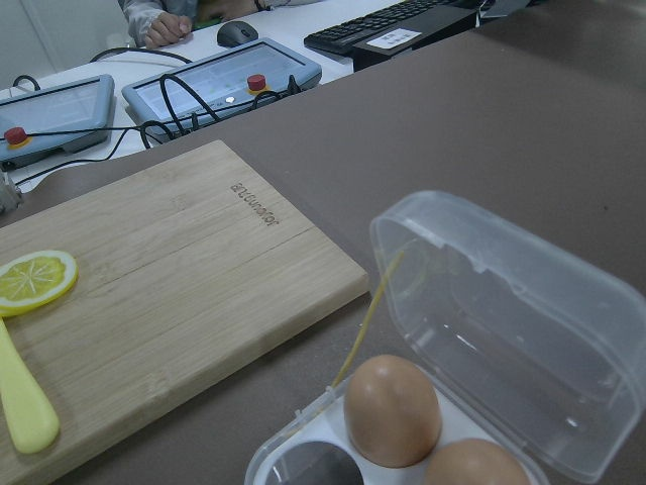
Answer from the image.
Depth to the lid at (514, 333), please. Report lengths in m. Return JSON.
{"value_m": 0.202}

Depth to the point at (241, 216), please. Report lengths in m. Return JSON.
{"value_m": 0.362}

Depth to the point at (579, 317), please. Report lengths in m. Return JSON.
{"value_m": 0.121}

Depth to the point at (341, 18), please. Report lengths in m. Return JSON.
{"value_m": 1.048}

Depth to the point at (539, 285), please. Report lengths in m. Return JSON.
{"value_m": 0.128}

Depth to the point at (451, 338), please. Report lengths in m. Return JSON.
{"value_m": 0.220}

